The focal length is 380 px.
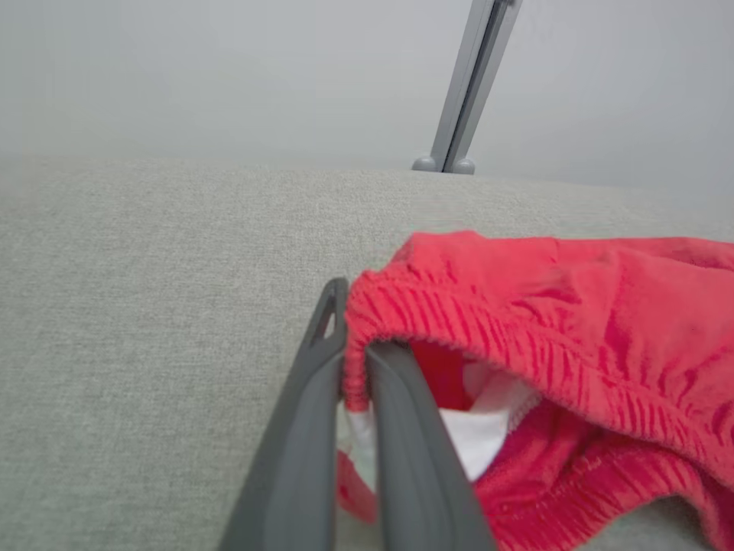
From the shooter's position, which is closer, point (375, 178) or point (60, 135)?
point (375, 178)

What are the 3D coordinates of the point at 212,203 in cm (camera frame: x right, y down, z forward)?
(-11.0, -5.2, 26.4)

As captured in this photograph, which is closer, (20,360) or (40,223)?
(20,360)

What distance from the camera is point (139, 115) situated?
54.8 cm

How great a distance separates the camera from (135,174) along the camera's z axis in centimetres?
28.5

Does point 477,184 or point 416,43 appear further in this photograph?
point 416,43

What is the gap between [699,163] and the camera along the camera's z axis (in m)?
0.684

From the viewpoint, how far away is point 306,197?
282mm

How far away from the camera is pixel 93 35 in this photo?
18.54 inches

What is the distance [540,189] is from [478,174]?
35.1 centimetres

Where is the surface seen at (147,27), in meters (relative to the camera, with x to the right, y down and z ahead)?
(-0.290, -0.327, 0.472)

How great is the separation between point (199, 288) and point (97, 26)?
0.500m

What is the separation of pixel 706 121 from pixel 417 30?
0.537 meters

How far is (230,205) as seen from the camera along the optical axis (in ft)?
0.864

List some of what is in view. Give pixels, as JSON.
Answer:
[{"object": "garment", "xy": [601, 344]}]

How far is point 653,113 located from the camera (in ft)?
2.003

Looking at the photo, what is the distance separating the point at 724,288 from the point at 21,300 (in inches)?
12.76

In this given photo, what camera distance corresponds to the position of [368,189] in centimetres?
30.2
